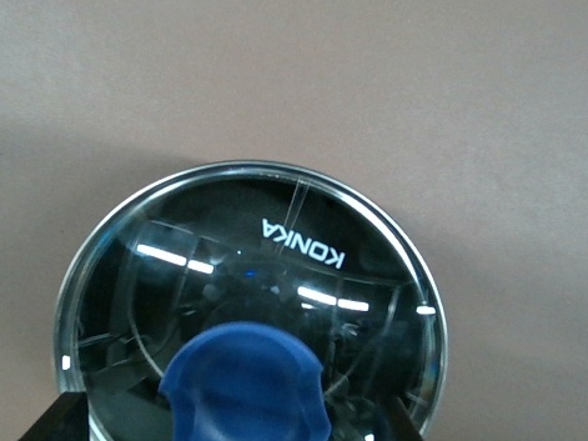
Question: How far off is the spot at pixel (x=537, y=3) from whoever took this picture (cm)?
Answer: Around 28.2 centimeters.

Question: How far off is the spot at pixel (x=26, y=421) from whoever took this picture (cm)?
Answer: 29.3 centimeters from the camera.

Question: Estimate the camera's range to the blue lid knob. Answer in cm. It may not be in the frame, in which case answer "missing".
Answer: Its depth is about 16.2 centimeters.

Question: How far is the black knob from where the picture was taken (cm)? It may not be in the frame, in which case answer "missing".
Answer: missing

